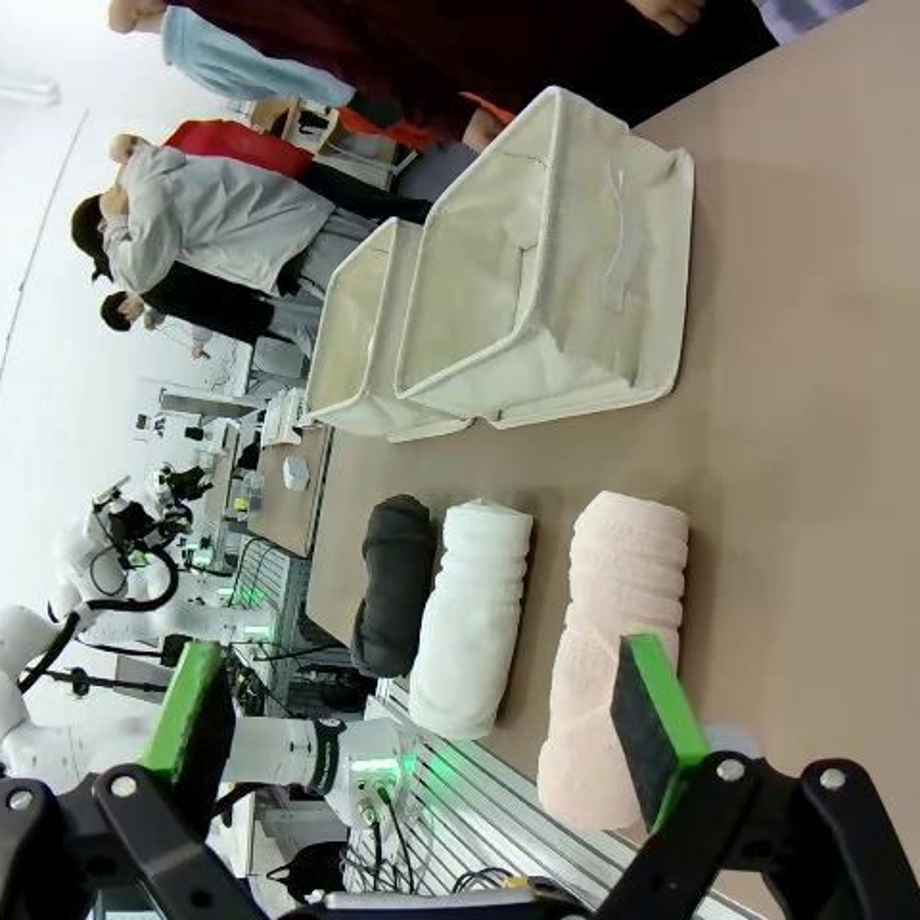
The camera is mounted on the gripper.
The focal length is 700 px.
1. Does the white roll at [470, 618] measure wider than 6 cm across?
Yes.
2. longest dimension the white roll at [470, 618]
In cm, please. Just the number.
21
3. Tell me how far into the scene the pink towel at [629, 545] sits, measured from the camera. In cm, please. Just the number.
43
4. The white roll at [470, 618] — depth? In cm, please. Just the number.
59
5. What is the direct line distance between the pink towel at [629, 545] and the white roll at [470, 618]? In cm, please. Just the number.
20
